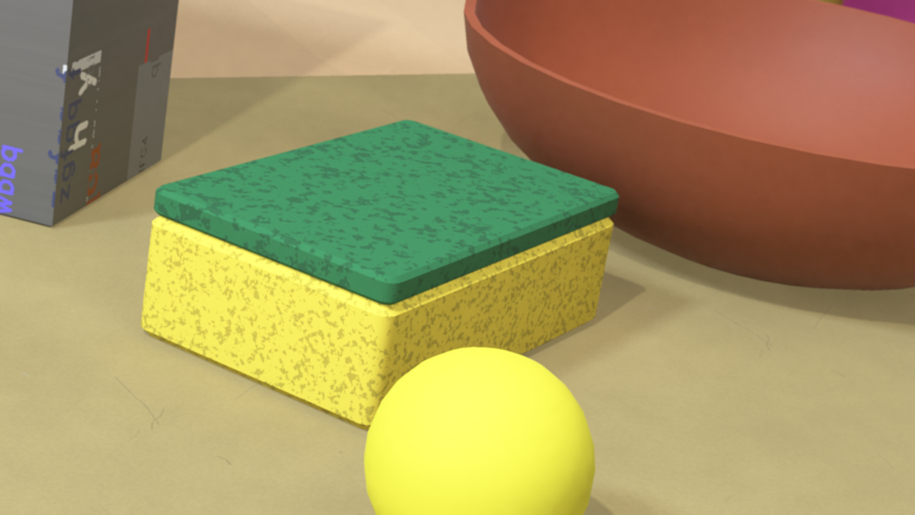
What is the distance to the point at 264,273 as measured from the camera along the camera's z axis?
385mm

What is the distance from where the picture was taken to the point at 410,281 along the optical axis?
1.228ft

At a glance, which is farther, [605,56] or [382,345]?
[605,56]

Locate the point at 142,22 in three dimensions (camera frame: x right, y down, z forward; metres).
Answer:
(-0.079, -0.059, 0.481)

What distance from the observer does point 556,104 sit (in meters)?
0.469

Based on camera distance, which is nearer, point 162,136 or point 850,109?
point 162,136

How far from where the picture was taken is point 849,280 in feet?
1.565

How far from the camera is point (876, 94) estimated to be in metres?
0.600

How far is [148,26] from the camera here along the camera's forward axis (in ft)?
1.593

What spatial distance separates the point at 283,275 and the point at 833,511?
0.391ft

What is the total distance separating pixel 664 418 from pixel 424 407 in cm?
10.7

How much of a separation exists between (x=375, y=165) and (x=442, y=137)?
0.110ft

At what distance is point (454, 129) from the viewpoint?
0.592 meters

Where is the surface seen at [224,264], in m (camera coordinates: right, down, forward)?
(-0.047, 0.001, 0.391)

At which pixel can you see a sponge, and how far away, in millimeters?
(372, 261), 377 millimeters

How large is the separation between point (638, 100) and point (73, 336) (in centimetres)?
24.3

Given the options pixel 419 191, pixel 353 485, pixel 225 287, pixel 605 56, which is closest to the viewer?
pixel 353 485

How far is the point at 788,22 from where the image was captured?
0.611m
